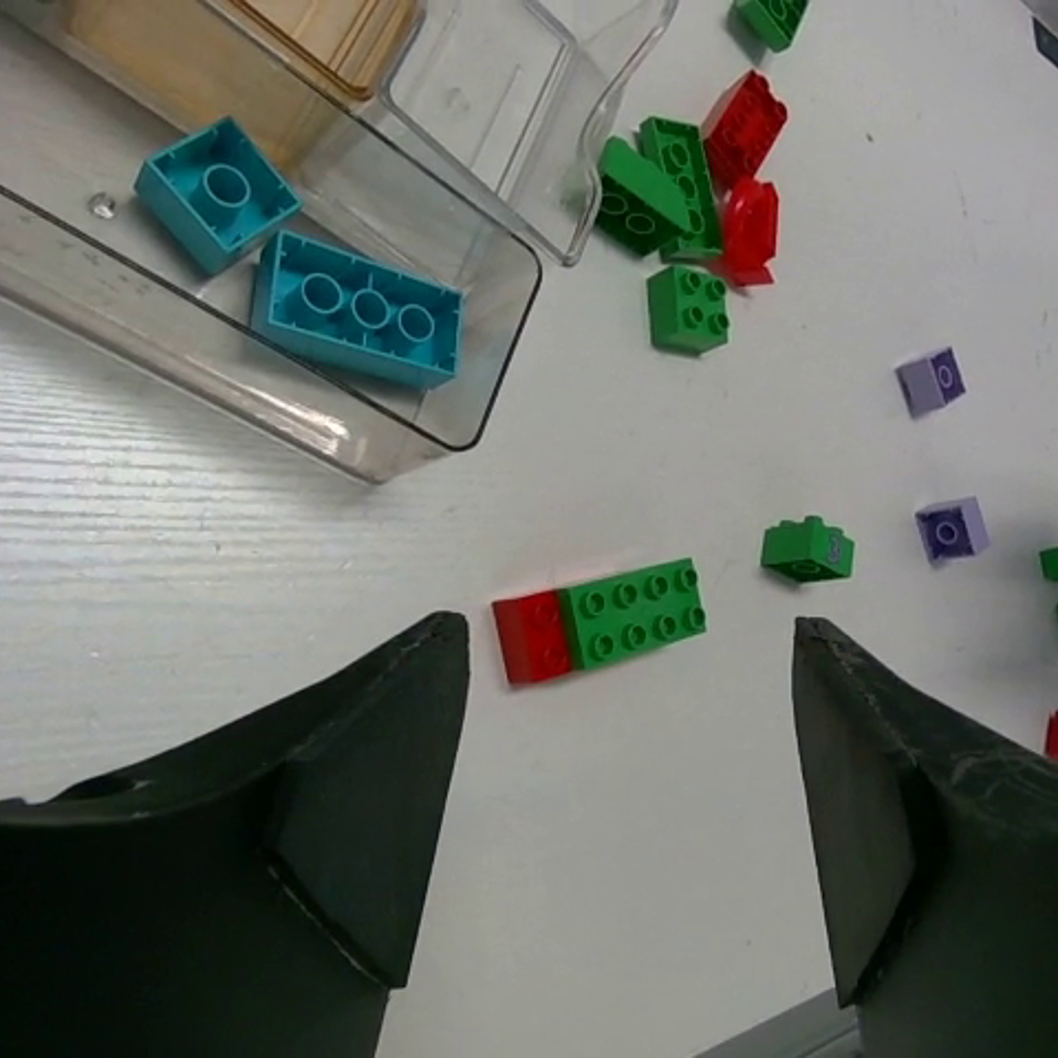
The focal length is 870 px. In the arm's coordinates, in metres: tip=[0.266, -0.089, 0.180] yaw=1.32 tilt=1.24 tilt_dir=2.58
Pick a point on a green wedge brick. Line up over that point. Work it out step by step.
Green wedge brick: at (642, 214)
Going straight down, the gripper lands at: (285, 682)
Offset right in the image ≈ 0.119 m
Offset up in the image ≈ 0.204 m
Image right, in the arm's axes = (cos(yaw), sin(yaw)) = (cos(1.32), sin(1.32)) = (0.248, 0.969)
Image up, in the arm's axes = (-sin(yaw), cos(yaw)) = (-0.969, 0.248)
Move = offset right * image right + offset up * image up = 0.119 * (0.248, 0.969) + 0.204 * (-0.969, 0.248) = (-0.168, 0.166) m
Goal = tip + move = (0.266, -0.089) + (-0.168, 0.166) = (0.098, 0.077) m
Length of the move = sqrt((-0.168)^2 + 0.166^2) = 0.236 m
Lined up already (within 0.02 m)? 0.236 >= 0.02, so no
